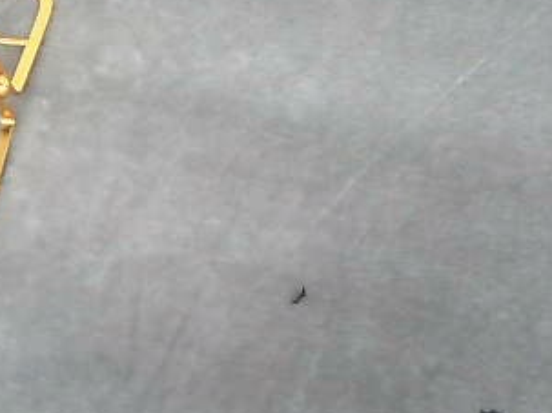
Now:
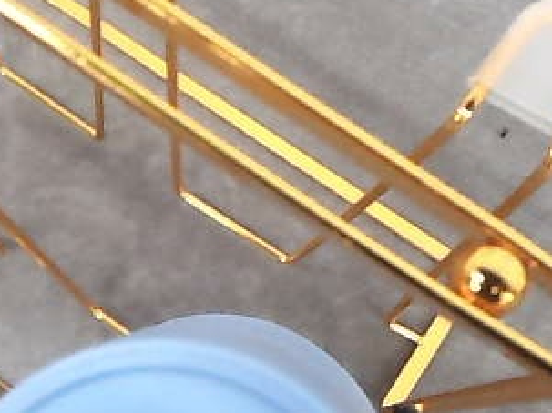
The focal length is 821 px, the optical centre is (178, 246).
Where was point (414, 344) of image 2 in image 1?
[21, 48]
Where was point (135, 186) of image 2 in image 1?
out of view
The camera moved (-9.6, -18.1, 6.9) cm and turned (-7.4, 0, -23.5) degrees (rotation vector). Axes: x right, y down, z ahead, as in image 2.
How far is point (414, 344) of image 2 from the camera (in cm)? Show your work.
In image 1: (21, 48)
Lens distortion: small
With the camera's turn undone = (21, 48) rotated by (7.4, 0, 23.5) degrees = (132, -115)
Shift in y = -115 − 344 = -459 px
Pixels from centre = -115 − 246 = -361 px
Depth = (focal length × move down − pixels from centre × move ahead) ÷ shift = (821 × (-18.1) − (-361) × 6.9) ÷ (-459) = (-14860.1 − (-2490.9)) ÷ (-459) = -12369.2 ÷ (-459) = 26.9 cm
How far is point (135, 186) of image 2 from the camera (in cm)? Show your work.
In image 1: out of view, so can't triangulate
Depth ≈ 28.4 cm
